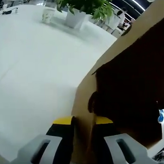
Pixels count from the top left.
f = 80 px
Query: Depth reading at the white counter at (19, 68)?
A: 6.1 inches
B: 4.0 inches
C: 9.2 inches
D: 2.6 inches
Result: A
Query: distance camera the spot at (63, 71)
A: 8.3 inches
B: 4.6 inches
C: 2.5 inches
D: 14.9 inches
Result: A
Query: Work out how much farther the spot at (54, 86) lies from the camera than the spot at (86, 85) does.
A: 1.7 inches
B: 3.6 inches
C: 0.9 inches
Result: A
